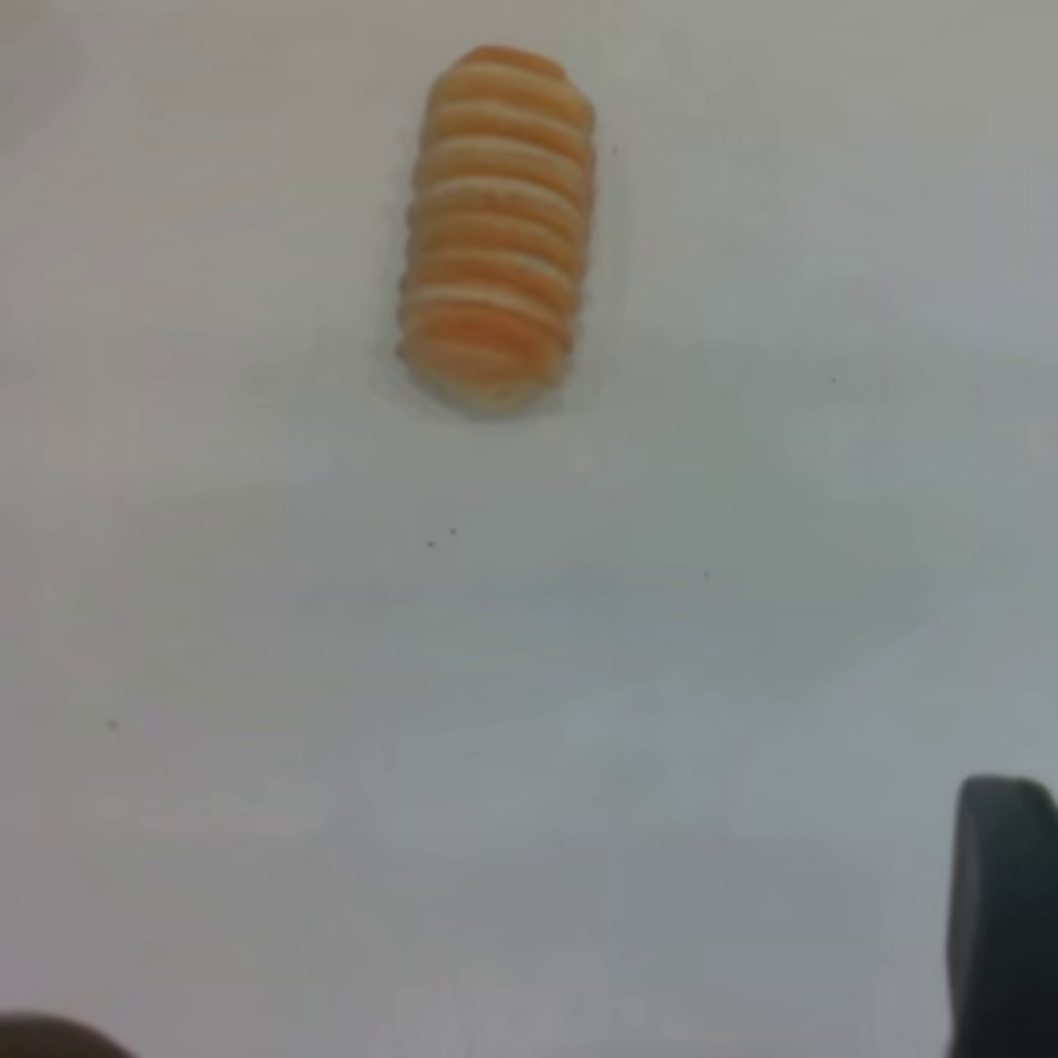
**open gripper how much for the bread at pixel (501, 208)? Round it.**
Something like 6 cm.

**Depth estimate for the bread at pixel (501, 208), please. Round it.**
Estimated at 47 cm.

